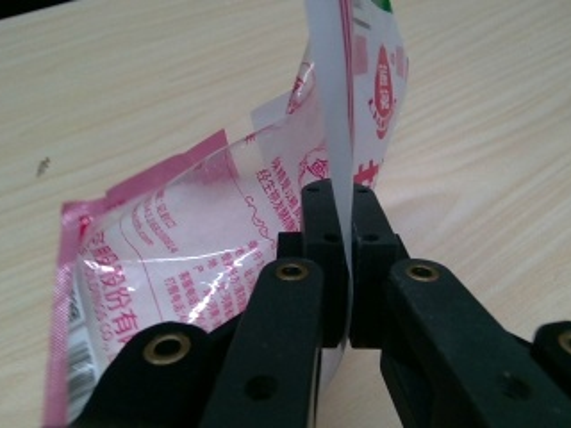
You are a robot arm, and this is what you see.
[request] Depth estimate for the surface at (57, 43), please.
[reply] 0.323 m
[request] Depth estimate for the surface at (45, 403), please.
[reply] 0.153 m
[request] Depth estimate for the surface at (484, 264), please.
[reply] 0.172 m
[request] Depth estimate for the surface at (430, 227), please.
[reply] 0.187 m
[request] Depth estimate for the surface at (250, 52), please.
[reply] 0.295 m
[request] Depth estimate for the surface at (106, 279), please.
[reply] 0.178 m
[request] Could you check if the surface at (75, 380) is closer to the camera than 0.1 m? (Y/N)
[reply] N
